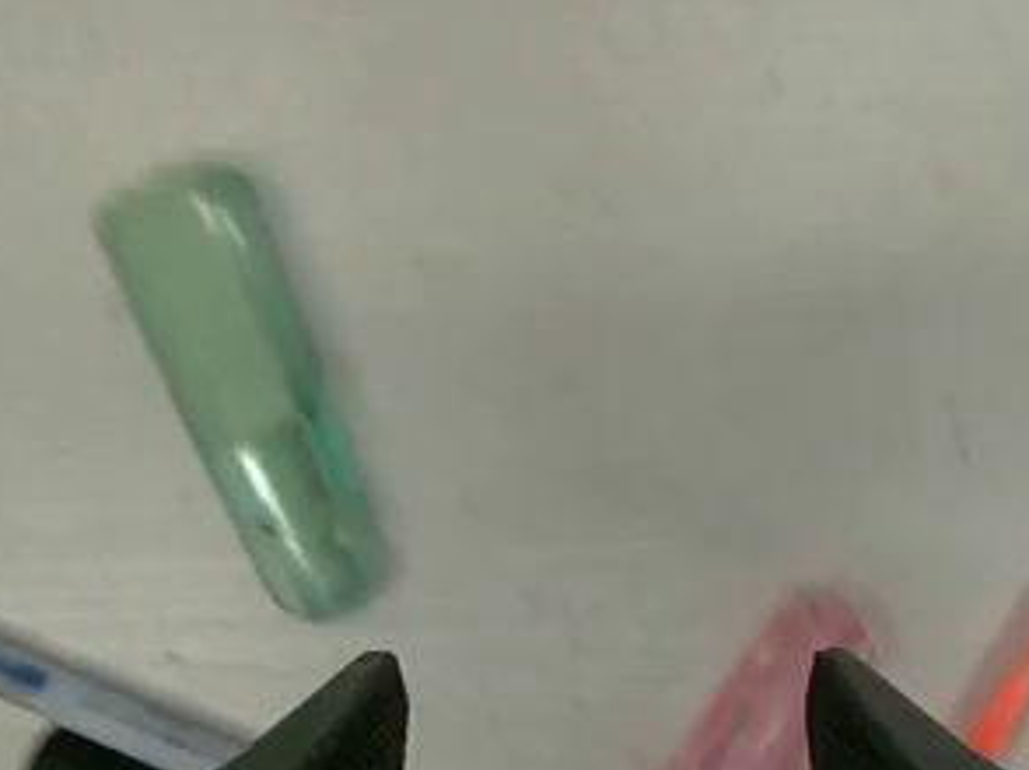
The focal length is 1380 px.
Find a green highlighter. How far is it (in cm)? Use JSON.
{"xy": [190, 243], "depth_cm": 24.4}
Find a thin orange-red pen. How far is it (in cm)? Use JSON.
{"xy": [1006, 687], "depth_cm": 25.0}
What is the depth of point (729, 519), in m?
0.251
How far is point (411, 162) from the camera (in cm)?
24.5
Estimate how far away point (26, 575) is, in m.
0.269
